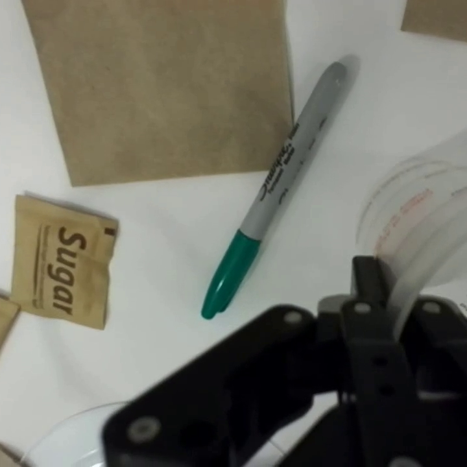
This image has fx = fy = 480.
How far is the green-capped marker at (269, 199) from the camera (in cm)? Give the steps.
Actual size ≈ 13.7 cm
Edges: (205, 319), (345, 61)
Apparent size = √((345 − 205)² + (319 − 61)²) = 294 px
Depth = focal length × actual size / apparent size = 480 × 13.7 / 294 = 22.4 cm
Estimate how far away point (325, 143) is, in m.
0.22
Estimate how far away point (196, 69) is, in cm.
20.4
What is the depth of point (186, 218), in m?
0.23
